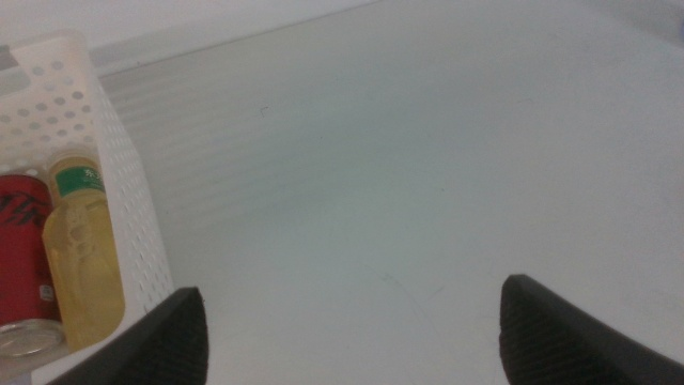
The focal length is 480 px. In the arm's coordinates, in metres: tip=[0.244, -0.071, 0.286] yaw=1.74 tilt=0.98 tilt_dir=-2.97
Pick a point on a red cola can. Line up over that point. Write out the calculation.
Red cola can: pixel (22, 262)
Going straight down, the gripper lands: below the picture
Gap right in the picture ≈ -0.232 m
Gap up in the picture ≈ 0.119 m
Picture right, in the arm's axes = (cos(yaw), sin(yaw)) = (cos(1.74), sin(1.74)) = (-0.168, 0.986)
Picture up, in the arm's axes = (-sin(yaw), cos(yaw)) = (-0.986, -0.168)
Move = gap right * picture right + gap up * picture up = -0.232 * (-0.168, 0.986) + 0.119 * (-0.986, -0.168) = (-0.078, -0.249) m
Goal = tip + move = (0.244, -0.071) + (-0.078, -0.249) = (0.166, -0.320) m
Distance to move = sqrt((-0.078)^2 + (-0.249)^2) = 0.261 m
Lined up before moving (within 0.02 m)? 0.261 >= 0.02, so no
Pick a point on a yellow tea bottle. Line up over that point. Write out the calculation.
Yellow tea bottle: pixel (82, 251)
Going straight down, the gripper lands: below the picture
Gap right in the picture ≈ -0.192 m
Gap up in the picture ≈ 0.126 m
Picture right, in the arm's axes = (cos(yaw), sin(yaw)) = (cos(1.74), sin(1.74)) = (-0.168, 0.986)
Picture up, in the arm's axes = (-sin(yaw), cos(yaw)) = (-0.986, -0.168)
Move = gap right * picture right + gap up * picture up = -0.192 * (-0.168, 0.986) + 0.126 * (-0.986, -0.168) = (-0.092, -0.210) m
Goal = tip + move = (0.244, -0.071) + (-0.092, -0.210) = (0.152, -0.281) m
Distance to move = sqrt((-0.092)^2 + (-0.210)^2) = 0.229 m
Lined up before moving (within 0.02 m)? 0.229 >= 0.02, so no
